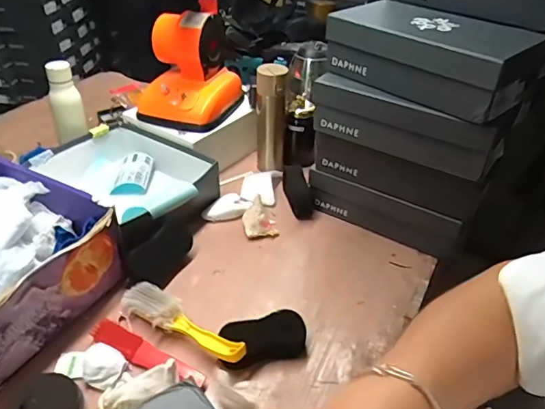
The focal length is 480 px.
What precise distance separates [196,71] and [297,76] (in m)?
0.299

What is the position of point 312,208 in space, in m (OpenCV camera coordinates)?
(0.078, 0.008, 0.947)

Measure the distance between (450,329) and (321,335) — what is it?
1.327 ft

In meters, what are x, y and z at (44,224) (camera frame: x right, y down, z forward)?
(-0.377, 0.032, 0.795)

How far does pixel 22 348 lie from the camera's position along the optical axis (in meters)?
0.660

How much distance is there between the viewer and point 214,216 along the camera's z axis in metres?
0.944

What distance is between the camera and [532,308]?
318 mm

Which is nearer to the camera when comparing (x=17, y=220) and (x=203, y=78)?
(x=17, y=220)

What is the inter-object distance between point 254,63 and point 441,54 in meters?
0.680

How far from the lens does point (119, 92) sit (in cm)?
117.1

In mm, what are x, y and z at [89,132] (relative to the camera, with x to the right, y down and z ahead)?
(-392, -156, 1027)

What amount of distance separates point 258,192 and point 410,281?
34.6 centimetres

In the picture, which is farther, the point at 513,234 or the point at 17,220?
the point at 513,234

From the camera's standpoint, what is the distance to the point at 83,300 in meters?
0.740

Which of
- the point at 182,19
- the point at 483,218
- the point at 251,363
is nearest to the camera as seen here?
the point at 251,363

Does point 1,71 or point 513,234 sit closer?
point 513,234

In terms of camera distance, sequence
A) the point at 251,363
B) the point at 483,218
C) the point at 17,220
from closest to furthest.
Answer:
the point at 251,363
the point at 17,220
the point at 483,218

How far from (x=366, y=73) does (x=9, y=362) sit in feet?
2.185

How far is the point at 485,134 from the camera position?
67.5 centimetres

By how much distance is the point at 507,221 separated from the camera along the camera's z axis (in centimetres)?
107.7

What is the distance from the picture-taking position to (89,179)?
1.032m

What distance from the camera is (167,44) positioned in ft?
3.248

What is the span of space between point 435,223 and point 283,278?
27.6 centimetres
